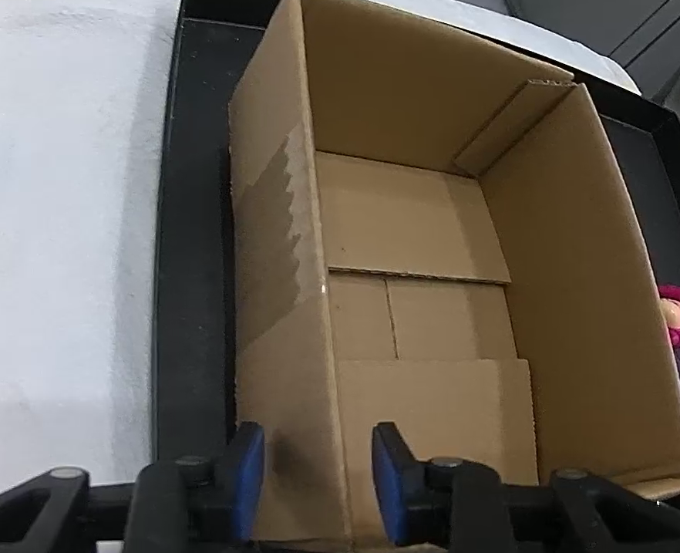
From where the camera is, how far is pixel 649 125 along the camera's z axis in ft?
1.47

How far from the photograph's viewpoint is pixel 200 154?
27.3cm

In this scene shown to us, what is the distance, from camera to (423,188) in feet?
1.01

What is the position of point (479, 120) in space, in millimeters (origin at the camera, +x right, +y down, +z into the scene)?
(72, -80, 282)

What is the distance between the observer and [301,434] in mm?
149

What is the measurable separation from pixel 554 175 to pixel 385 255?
3.77 inches

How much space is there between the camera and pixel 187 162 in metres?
0.27

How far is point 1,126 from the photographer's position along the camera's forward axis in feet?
0.79

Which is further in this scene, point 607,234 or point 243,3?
point 243,3

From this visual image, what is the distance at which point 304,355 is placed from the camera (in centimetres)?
15.4

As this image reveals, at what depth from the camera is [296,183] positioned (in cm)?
17.3

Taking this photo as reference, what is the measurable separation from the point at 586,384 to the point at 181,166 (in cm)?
21.6

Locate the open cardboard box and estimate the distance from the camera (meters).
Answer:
(443, 264), 0.289 meters

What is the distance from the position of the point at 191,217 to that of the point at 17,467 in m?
0.13

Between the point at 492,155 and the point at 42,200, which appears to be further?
the point at 492,155

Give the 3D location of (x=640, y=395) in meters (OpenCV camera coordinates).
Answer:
(0.126, 0.048, 0.214)

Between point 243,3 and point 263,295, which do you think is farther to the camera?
point 243,3

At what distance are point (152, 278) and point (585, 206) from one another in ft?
0.66
